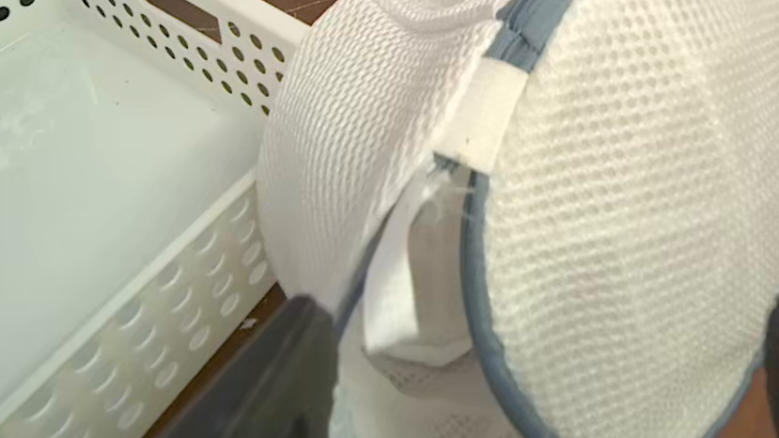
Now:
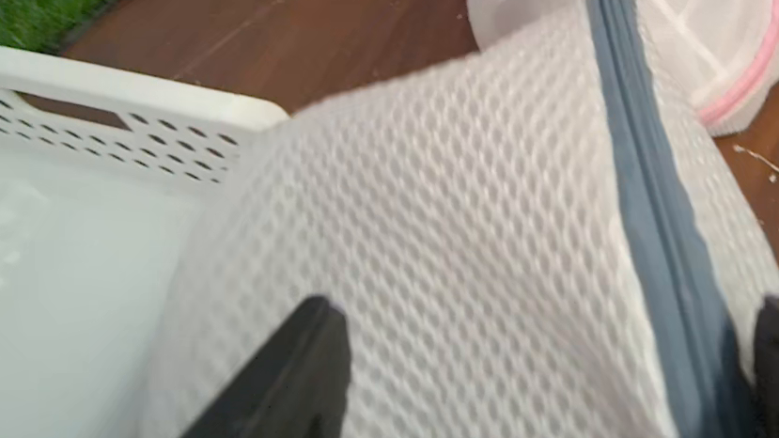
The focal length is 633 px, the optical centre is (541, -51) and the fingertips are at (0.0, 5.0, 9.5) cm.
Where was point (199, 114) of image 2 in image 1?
[289, 37]
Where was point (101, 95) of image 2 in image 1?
out of view
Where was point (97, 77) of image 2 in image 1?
out of view
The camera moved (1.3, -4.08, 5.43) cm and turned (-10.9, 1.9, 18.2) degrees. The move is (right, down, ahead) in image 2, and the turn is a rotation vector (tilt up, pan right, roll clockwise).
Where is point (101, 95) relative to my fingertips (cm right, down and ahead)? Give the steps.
Same point in image 1: out of view, so can't triangulate
Estimated depth ≈ 26.1 cm
Right of the camera ≈ -18.2 cm
Down from the camera ≈ 5.5 cm
Offset = (right, down, depth) - fingertips = (-18.2, 5.5, 26.1) - (0.0, 5.0, 9.5) = (-18.2, 0.5, 16.6) cm
Is that point where the fingertips would close? no
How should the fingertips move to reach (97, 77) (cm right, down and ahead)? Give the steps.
Same point in image 1: out of view, so can't triangulate
Estimated depth ≈ 26.5 cm
Right of the camera ≈ -18.6 cm
Down from the camera ≈ 4.9 cm
Offset = (right, down, depth) - fingertips = (-18.6, 4.9, 26.5) - (0.0, 5.0, 9.5) = (-18.6, -0.1, 17.0) cm
Is that point where the fingertips would close? no
